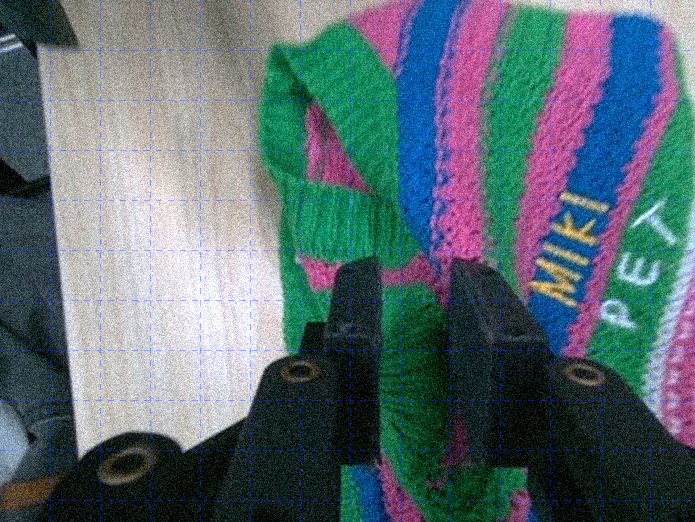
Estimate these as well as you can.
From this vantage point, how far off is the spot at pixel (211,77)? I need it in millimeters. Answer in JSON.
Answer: {"answer_mm": 194}
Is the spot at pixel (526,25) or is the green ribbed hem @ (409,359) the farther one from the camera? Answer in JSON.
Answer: {"answer": "spot at pixel (526,25)"}
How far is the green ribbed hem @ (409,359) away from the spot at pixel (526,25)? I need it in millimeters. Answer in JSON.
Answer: {"answer_mm": 104}
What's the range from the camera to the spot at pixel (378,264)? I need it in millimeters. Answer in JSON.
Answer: {"answer_mm": 113}
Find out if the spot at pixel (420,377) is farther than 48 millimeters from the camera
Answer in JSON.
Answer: {"answer": true}
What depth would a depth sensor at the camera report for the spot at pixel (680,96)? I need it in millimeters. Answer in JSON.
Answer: {"answer_mm": 119}
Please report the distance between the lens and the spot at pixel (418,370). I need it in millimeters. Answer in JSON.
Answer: {"answer_mm": 99}
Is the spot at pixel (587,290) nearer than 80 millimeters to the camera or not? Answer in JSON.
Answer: {"answer": false}
